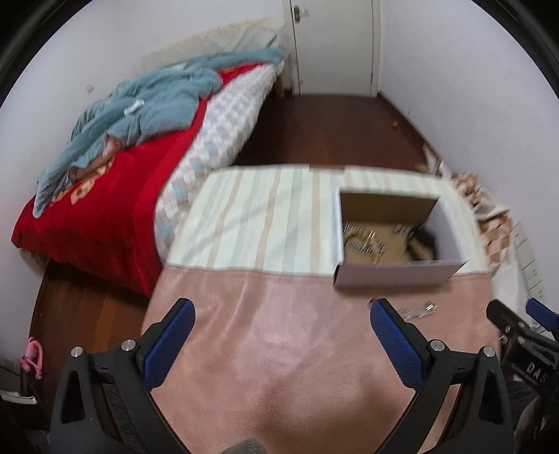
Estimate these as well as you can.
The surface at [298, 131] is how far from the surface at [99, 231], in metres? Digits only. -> 1.357
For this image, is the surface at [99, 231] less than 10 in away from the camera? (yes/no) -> No.
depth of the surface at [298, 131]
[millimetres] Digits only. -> 1373
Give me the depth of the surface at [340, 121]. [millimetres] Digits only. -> 1426
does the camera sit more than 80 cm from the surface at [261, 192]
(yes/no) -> No.
